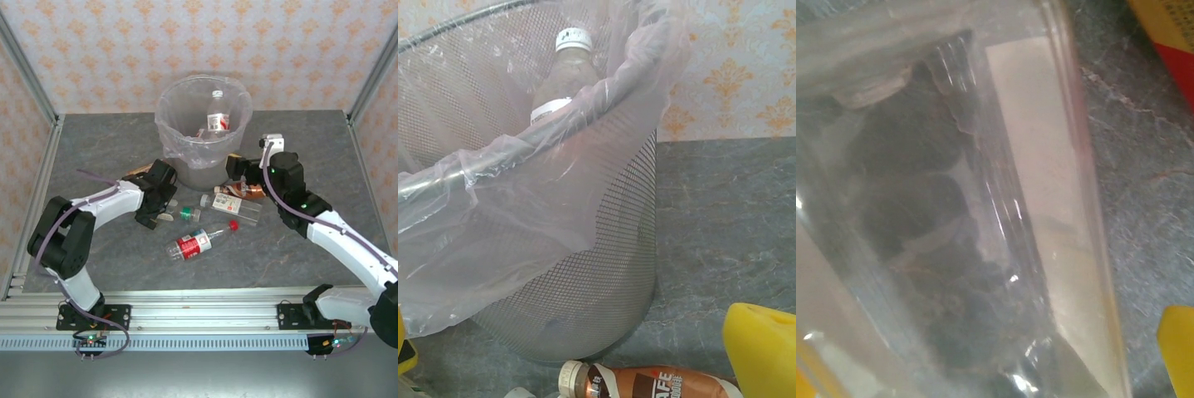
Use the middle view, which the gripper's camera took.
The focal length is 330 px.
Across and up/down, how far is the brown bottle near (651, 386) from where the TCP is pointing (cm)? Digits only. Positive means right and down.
(7.0, 17.2)
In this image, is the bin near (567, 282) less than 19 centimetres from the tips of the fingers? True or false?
true
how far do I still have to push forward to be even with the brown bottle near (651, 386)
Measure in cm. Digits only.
9.3
